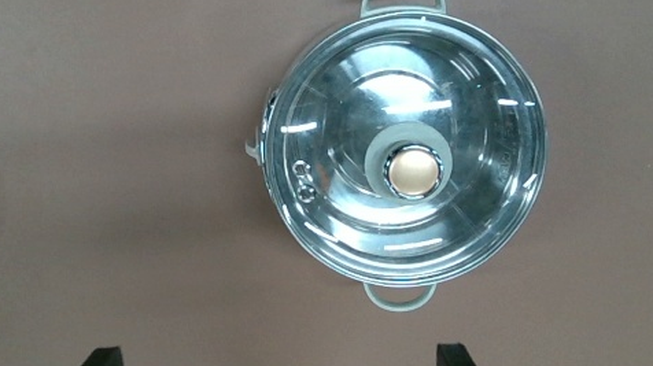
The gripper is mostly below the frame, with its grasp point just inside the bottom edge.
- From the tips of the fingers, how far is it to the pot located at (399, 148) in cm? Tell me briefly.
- I'd put it at 26.9 cm.
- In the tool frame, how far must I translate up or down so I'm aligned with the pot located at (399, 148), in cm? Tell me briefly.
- Go 4.0 cm up.
